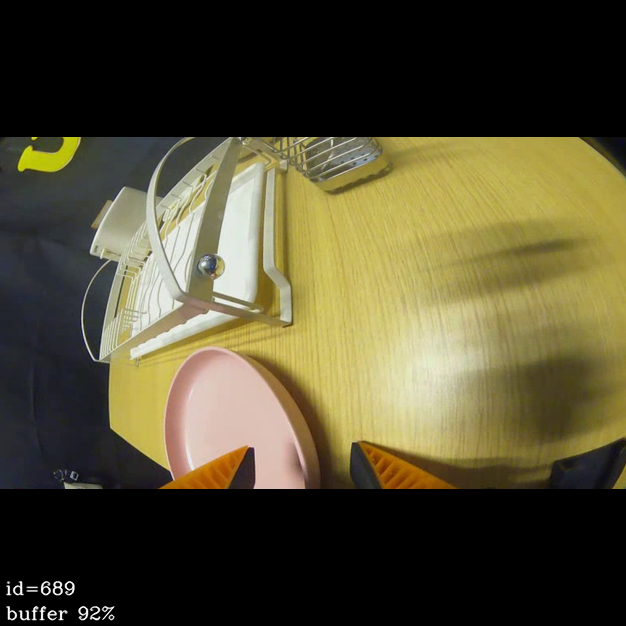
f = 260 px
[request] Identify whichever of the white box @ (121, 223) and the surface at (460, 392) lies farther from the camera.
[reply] The white box @ (121, 223)
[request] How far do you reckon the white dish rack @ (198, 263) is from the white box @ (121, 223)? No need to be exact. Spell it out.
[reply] Fifty-four centimetres
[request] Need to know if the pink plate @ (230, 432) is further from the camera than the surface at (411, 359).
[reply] Yes
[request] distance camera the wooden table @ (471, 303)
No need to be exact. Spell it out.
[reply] Twelve centimetres
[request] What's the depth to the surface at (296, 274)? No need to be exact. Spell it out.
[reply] Twenty-one centimetres
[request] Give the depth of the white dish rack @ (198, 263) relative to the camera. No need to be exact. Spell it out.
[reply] Fourteen centimetres
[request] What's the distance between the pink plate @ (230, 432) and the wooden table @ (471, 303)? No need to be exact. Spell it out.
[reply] Twenty-one centimetres
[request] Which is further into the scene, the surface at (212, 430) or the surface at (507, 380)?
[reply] The surface at (212, 430)
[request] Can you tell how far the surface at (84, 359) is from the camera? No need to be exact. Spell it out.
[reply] Seventy-eight centimetres
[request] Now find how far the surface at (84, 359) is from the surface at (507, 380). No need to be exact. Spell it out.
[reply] One hundred twenty-six centimetres
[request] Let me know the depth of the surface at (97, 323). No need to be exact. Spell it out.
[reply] Eighty-six centimetres
